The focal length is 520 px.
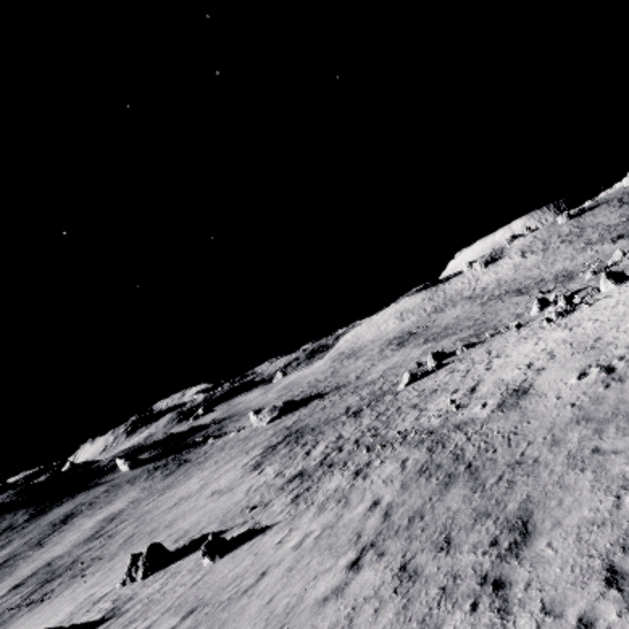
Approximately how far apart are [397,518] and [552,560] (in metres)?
5.94

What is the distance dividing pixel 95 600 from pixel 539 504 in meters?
23.3

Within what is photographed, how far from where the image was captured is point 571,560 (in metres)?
7.70

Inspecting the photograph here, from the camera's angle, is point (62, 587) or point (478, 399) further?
point (62, 587)

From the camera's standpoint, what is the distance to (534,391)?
17642 mm

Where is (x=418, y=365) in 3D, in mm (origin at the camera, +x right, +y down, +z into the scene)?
(10579, 5231, 50585)

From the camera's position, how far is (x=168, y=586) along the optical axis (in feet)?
66.7

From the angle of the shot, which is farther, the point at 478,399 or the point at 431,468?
the point at 478,399

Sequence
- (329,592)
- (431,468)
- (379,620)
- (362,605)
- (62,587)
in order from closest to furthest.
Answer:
(379,620) → (362,605) → (329,592) → (431,468) → (62,587)

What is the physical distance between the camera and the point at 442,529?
11291mm

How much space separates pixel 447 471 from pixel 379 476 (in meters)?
4.11

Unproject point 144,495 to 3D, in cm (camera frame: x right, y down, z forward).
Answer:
(-1809, 1993, 5835)

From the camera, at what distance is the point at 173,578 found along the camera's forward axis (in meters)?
21.2

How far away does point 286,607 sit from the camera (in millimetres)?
12082

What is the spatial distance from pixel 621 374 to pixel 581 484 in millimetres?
5779

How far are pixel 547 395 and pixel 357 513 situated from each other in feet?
24.0

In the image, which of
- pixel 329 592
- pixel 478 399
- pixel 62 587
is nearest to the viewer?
pixel 329 592

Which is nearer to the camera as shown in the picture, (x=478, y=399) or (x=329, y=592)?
(x=329, y=592)

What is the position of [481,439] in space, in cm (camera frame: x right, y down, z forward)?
(540, 406, 1589)

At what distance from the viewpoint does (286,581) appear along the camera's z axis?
13647 millimetres

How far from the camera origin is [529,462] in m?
12.1

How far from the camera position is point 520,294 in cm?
6965

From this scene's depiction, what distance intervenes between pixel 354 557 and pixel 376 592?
2.43 metres
